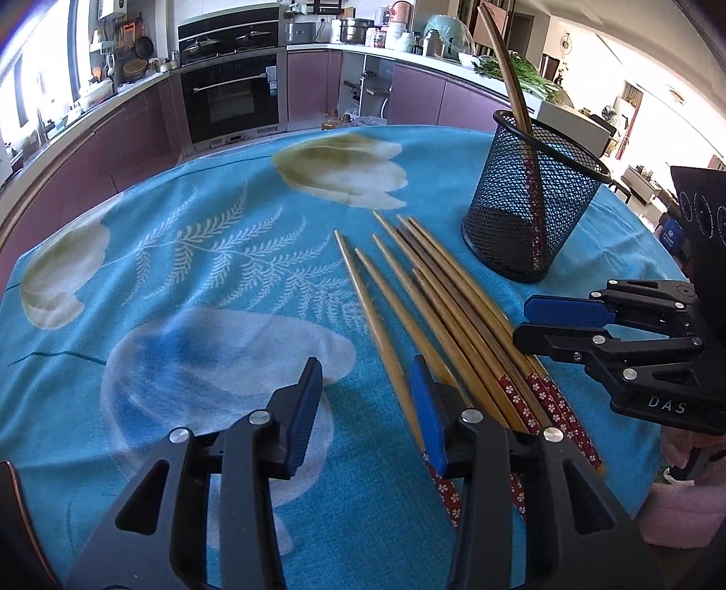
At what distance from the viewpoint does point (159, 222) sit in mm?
174

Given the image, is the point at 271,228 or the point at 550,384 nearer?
the point at 550,384

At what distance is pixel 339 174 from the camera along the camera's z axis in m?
0.237

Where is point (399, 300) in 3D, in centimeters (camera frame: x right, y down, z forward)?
(1.8, 0.4, 15.6)

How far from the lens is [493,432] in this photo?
0.066m

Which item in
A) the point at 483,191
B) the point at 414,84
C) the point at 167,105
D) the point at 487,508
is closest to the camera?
the point at 487,508

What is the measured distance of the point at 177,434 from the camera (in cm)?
6.1

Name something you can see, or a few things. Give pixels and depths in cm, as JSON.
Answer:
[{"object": "turquoise cloth", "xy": [190, 254], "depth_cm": 16.2}]

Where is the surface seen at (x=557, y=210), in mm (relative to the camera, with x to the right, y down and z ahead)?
(118, -51, 137)

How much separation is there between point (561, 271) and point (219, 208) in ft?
0.919

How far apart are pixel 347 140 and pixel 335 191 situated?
0.083 m

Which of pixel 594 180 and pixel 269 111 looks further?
pixel 269 111

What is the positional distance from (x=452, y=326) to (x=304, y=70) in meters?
2.380

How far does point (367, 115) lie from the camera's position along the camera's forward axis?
1.511 m

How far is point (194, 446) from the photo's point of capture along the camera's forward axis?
0.060 metres

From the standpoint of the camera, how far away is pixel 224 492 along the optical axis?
0.045 metres

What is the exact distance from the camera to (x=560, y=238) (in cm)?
15.5

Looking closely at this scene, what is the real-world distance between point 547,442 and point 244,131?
8.257 feet
